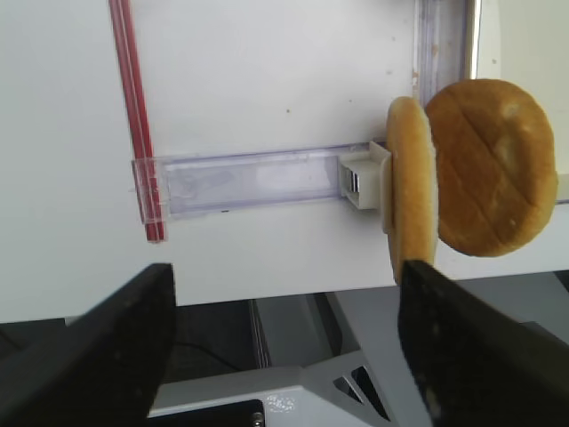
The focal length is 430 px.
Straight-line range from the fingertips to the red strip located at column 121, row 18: 18 centimetres.
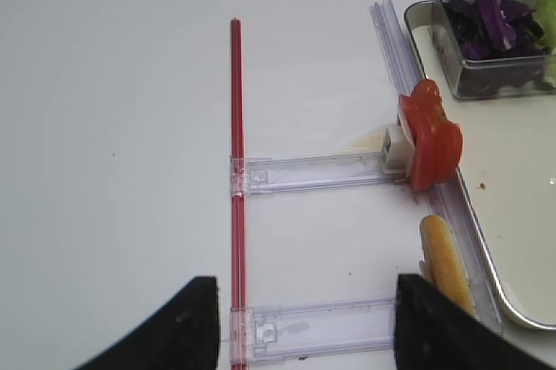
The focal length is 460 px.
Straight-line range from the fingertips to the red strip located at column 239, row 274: 24 centimetres.
